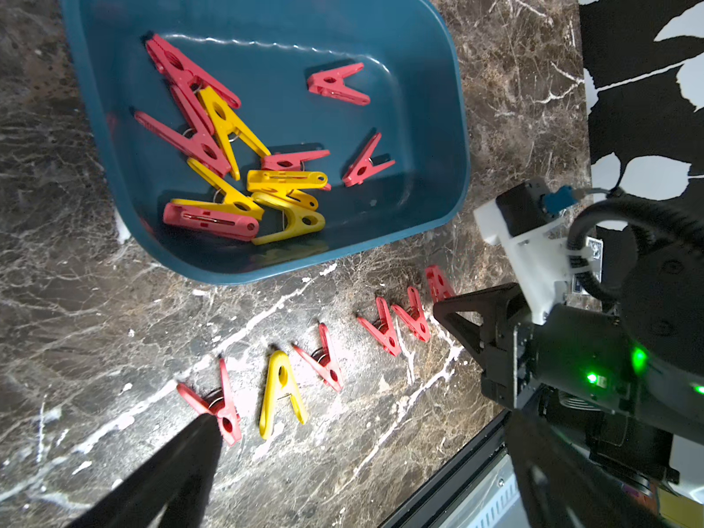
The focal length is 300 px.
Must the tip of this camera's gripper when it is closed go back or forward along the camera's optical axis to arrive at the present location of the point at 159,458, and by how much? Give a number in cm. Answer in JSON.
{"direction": "back", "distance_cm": 2.0}

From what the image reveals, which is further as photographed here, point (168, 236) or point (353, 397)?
point (353, 397)

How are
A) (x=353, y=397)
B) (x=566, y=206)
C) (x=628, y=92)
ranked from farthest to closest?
1. (x=628, y=92)
2. (x=353, y=397)
3. (x=566, y=206)

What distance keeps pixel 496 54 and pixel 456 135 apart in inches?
8.46

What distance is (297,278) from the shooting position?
0.245 metres

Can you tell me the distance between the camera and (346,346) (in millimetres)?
272

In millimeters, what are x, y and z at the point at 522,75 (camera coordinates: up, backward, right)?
(248, -403, 240)

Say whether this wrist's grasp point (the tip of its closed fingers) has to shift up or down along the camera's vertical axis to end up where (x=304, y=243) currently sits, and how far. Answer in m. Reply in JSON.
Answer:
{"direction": "up", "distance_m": 0.063}

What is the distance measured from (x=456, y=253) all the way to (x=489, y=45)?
253 mm

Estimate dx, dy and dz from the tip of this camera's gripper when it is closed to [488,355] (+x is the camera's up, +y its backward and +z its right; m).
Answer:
(-0.015, -0.120, 0.098)

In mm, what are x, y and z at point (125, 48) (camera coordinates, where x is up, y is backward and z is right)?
(119, -175, -133)

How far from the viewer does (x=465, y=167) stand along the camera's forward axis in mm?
247

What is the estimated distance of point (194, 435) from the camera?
85 mm

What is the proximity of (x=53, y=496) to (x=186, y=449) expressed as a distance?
0.575ft

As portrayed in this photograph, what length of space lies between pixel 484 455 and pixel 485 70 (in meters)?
0.457

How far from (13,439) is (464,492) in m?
0.409

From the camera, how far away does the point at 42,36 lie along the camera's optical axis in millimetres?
164

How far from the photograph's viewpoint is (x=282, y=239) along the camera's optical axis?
0.222 metres

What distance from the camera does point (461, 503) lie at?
357 millimetres

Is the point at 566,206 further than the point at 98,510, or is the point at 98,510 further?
the point at 566,206

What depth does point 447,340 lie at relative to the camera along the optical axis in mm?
341

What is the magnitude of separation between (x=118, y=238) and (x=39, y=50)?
10.1 centimetres

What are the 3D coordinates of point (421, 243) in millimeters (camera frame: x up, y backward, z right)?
(20, -314, 74)

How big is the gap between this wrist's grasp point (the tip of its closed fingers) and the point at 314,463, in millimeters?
202

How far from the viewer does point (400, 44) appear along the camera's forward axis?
24.9 cm

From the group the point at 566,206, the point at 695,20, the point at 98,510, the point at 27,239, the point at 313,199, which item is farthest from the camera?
the point at 695,20

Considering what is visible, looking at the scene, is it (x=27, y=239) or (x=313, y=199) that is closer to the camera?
(x=27, y=239)
